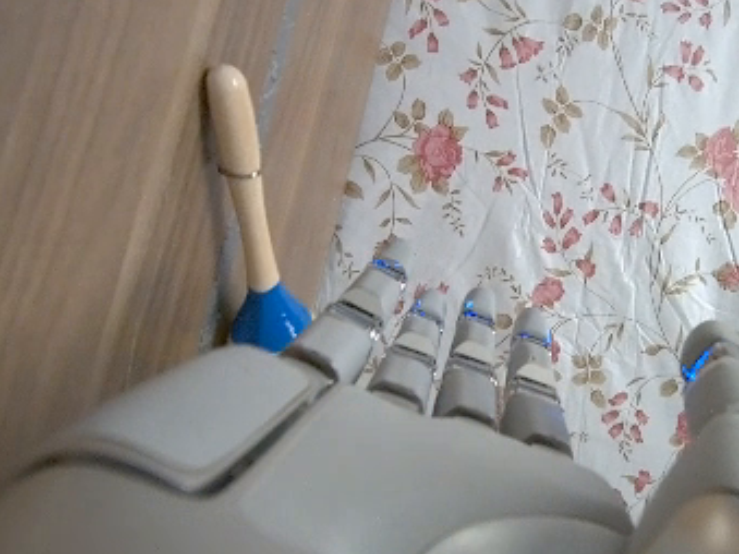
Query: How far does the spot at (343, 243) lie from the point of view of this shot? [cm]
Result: The depth is 56.7 cm.
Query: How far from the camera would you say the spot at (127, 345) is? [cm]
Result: About 21.6 cm from the camera.
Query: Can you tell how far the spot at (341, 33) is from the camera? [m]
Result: The spot at (341, 33) sits about 0.406 m away.
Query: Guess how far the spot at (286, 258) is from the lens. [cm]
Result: Somewhere near 39.8 cm.
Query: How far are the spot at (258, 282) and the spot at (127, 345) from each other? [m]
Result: About 0.076 m, straight-line.
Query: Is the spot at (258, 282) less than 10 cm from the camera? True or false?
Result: false
